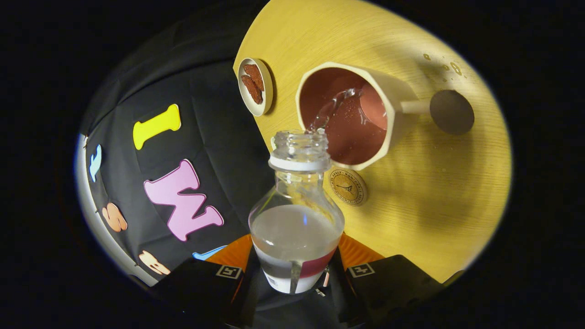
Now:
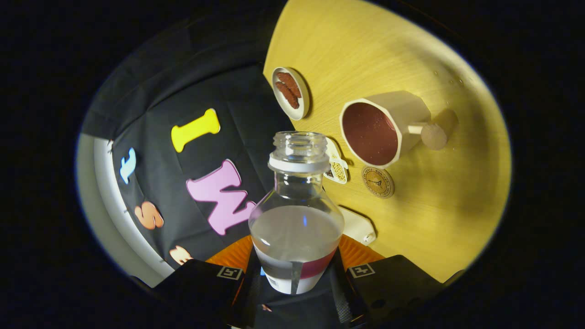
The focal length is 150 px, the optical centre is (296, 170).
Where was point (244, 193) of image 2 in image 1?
[202, 196]
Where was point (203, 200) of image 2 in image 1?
[160, 203]
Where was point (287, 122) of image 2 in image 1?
[250, 119]
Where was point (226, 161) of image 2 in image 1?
[184, 161]
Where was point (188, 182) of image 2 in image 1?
[146, 183]
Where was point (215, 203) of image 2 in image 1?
[174, 206]
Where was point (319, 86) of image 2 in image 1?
[284, 76]
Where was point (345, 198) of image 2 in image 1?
hidden
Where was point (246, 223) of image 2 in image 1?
[205, 229]
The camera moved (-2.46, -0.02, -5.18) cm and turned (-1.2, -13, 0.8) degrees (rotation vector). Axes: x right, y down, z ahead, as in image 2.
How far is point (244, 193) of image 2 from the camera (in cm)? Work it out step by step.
In image 1: (202, 196)
Lens distortion: too large to triangulate
Depth ≈ 67.6 cm
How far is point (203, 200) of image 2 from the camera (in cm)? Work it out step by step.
In image 1: (160, 203)
Lens distortion: too large to triangulate
Depth ≈ 63.9 cm
